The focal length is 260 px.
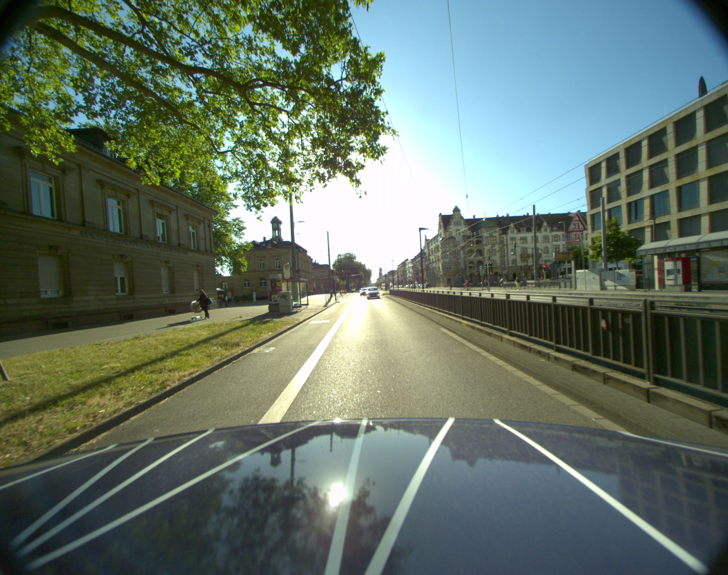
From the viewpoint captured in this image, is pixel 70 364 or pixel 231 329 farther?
pixel 231 329

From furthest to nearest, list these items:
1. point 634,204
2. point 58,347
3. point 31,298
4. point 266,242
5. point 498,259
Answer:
point 498,259 → point 266,242 → point 634,204 → point 31,298 → point 58,347

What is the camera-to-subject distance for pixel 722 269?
13.0 m

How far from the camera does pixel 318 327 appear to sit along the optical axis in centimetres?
1127

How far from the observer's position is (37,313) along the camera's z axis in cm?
1162

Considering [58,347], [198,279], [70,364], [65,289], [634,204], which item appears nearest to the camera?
[70,364]

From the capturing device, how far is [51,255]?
40.3ft

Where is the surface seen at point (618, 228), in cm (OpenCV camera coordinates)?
(2963, -724, 2988)

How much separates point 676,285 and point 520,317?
1731 cm

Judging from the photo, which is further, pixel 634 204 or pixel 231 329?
pixel 634 204

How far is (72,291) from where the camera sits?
42.7ft

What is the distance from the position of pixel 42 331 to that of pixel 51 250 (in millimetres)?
3791

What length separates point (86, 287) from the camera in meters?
13.7

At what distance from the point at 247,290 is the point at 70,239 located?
4088 centimetres

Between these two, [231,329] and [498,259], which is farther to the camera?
[498,259]

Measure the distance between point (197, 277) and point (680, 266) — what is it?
33954 mm

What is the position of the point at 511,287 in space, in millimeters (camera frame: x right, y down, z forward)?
(19322, -443, 33707)

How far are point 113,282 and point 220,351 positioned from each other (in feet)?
45.3

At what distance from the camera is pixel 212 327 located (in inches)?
463

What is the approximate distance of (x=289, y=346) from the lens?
7685 mm

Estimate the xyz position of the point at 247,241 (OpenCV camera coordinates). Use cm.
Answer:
(-1681, -697, 3641)

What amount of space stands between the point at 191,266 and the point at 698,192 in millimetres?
51736

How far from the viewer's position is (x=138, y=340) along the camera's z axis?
362 inches
